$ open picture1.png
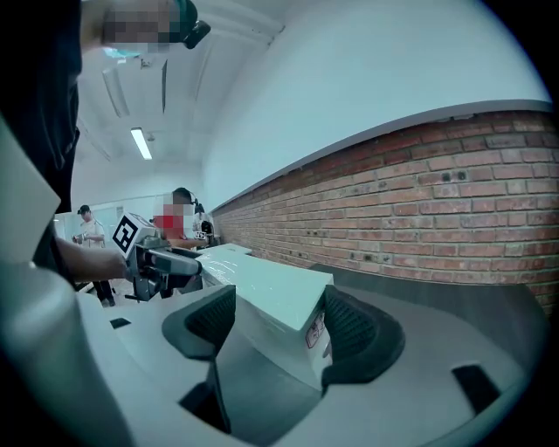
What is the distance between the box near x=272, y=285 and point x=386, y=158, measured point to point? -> 0.713 m
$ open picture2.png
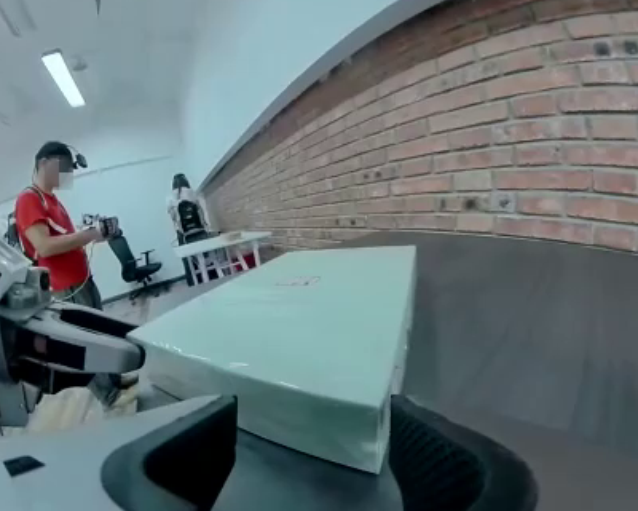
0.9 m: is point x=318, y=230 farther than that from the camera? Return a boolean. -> true
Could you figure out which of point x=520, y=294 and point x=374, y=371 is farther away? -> point x=520, y=294
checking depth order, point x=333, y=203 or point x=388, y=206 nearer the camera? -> point x=388, y=206
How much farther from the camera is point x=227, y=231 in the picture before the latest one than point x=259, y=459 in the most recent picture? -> 2.465 m
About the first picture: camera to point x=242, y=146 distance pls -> 1.297 m
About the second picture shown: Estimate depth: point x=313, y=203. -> 1.273 m
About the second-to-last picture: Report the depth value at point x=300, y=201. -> 0.945 m
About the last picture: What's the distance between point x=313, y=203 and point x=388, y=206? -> 0.497 m
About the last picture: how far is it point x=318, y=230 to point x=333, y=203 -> 0.210 m
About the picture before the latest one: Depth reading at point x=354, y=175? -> 0.617 m
